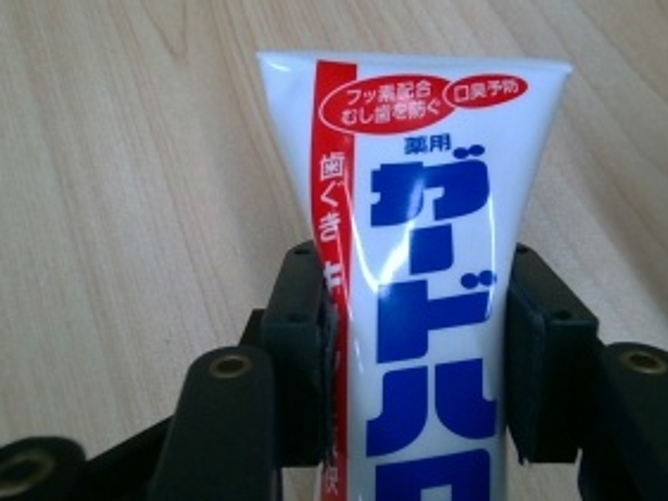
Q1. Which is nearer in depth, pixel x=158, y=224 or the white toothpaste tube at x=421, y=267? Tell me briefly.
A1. The white toothpaste tube at x=421, y=267, I think.

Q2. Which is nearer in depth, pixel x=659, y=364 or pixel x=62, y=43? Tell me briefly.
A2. Pixel x=659, y=364, I think.

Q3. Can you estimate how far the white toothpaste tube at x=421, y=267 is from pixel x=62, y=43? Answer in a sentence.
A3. My estimate is 13 centimetres.

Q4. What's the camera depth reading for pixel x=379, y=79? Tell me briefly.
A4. Somewhere near 8 centimetres.

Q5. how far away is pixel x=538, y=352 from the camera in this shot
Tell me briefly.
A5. 7 centimetres from the camera.

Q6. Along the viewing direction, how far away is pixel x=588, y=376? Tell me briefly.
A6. 7 centimetres or so.

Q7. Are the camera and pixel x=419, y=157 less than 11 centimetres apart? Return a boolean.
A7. true

